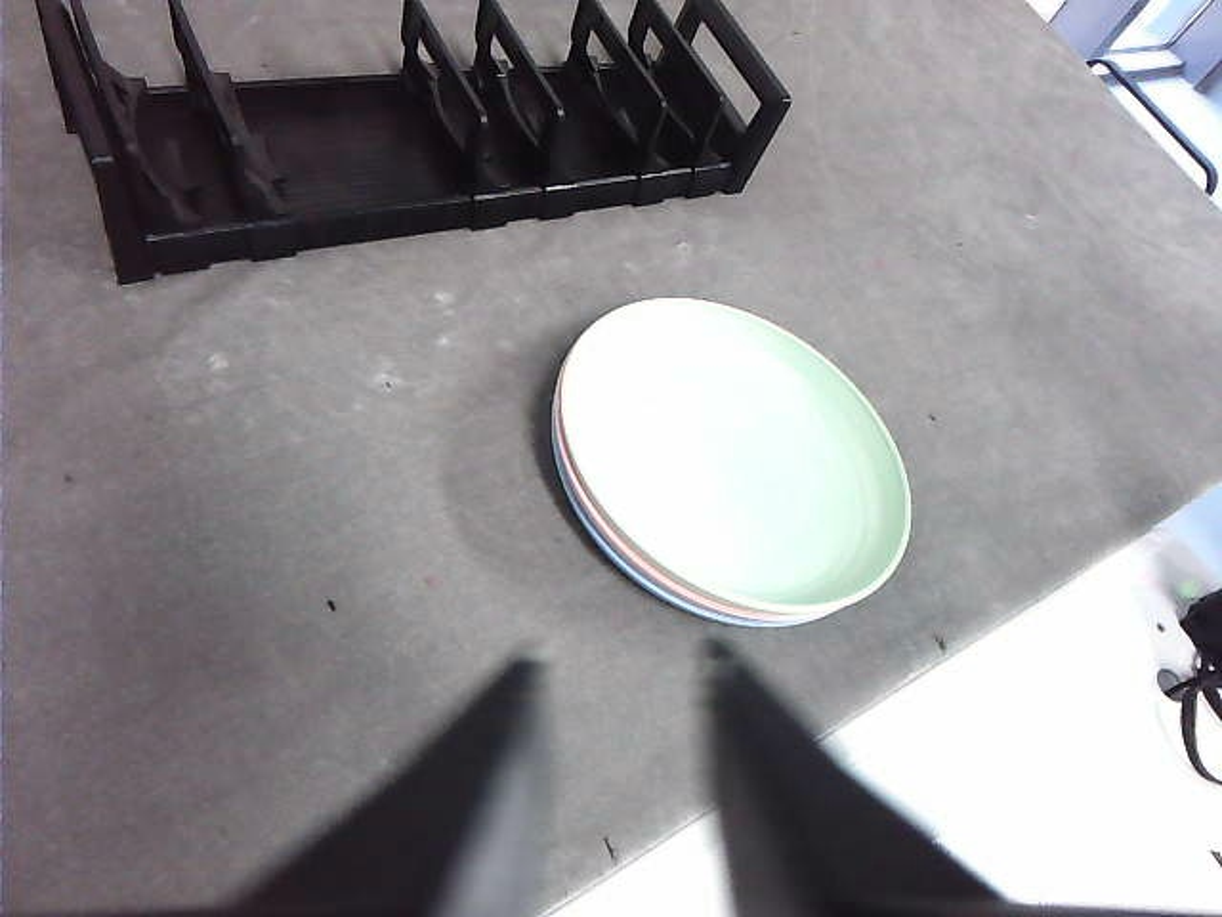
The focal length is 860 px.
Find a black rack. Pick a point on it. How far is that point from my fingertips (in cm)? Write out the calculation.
Where the fingertips would meet: pixel (632, 667), depth ≈ 12.3 cm
Black rack: pixel (214, 167), depth ≈ 46.8 cm
Ahead = object depth - fingertip depth = 46.8 - 12.3 = 34.5 cm
Right of the fingertips ≈ -22.2 cm
Down from the fingertips ≈ -18.7 cm
Distance = sqrt(ahead^2 + right^2 + down^2) = sqrt(34.5^2 + (-22.2)^2 + (-18.7)^2) = 45.1 cm
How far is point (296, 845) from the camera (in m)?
0.333
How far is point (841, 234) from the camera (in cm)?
64.0
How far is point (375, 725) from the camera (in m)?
0.363
